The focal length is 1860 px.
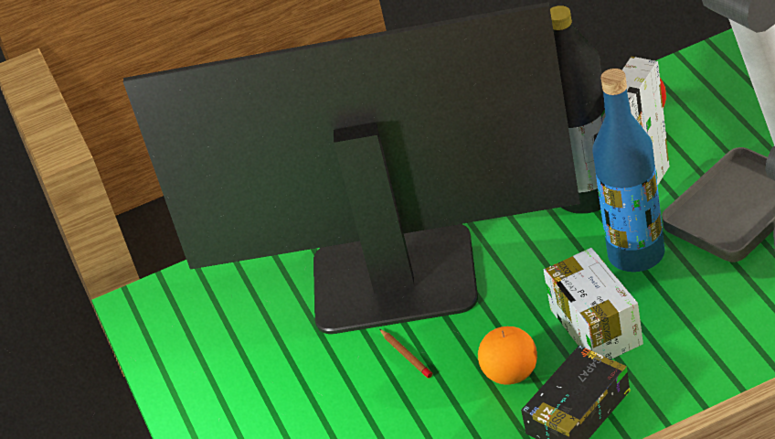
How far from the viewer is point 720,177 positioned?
2548 mm

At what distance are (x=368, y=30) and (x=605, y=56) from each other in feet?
1.805

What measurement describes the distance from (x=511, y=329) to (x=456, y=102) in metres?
0.291

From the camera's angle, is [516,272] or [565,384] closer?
[565,384]

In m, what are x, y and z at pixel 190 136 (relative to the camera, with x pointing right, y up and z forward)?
(-0.247, 0.104, 2.334)

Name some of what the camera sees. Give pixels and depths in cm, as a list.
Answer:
- box (576,397): 224.9 cm
- tray (727,207): 250.4 cm

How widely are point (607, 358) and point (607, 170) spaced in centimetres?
23.8

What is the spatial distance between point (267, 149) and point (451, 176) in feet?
0.789

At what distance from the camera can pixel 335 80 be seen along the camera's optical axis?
2.284 meters

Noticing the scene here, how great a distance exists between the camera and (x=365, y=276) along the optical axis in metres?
2.524

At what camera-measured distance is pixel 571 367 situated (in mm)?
2285

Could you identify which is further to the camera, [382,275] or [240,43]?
[240,43]

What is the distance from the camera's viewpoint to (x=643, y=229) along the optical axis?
2.401 m

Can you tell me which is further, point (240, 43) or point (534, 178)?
point (240, 43)

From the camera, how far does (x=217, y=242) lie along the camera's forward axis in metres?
2.456

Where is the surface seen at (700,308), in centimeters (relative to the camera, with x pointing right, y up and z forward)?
(40.1, -11.4, 238.1)

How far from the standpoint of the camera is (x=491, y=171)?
2.395m

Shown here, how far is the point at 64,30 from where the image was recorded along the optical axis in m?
3.787
